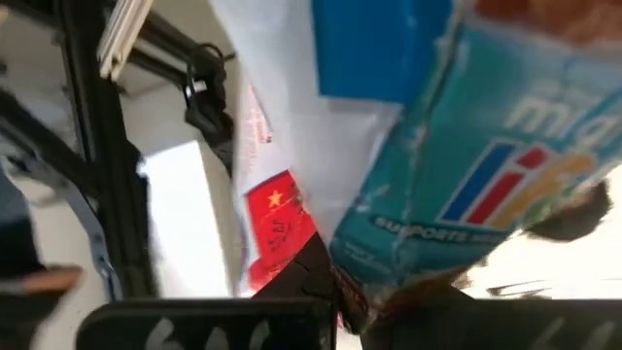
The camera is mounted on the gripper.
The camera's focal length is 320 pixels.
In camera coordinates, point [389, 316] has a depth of 6.1 cm.
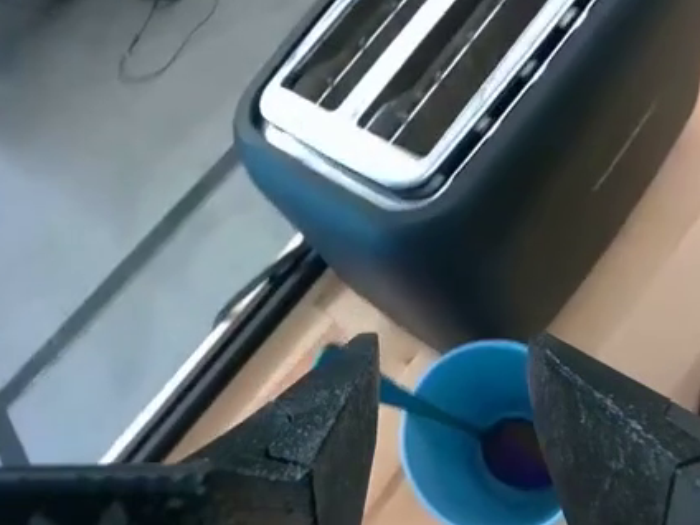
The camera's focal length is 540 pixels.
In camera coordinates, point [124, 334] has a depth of 162.3 cm.
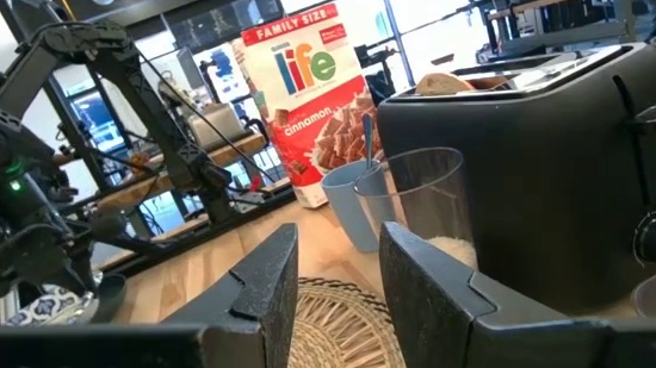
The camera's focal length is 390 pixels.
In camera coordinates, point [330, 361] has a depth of 33.9 cm.
